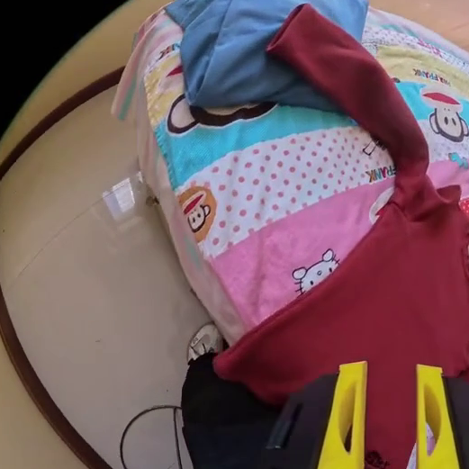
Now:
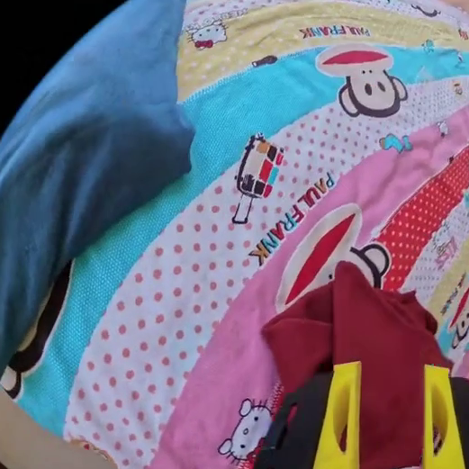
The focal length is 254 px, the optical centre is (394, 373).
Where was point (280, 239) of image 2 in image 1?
[383, 176]
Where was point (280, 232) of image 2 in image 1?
[384, 173]
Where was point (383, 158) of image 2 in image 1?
[449, 166]
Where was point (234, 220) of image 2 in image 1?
[363, 150]
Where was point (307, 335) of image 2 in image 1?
[388, 230]
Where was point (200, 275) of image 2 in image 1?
[337, 162]
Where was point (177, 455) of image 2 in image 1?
[263, 250]
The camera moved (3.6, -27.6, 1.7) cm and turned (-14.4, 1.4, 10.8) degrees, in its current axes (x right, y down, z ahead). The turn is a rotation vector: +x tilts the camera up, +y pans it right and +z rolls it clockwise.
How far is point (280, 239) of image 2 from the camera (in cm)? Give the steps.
Match in image 1: (383, 176)
Lens distortion: too large to triangulate
Depth ≈ 27.3 cm
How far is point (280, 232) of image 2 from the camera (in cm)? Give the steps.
Match in image 1: (384, 173)
Lens distortion: too large to triangulate
Depth ≈ 27.0 cm
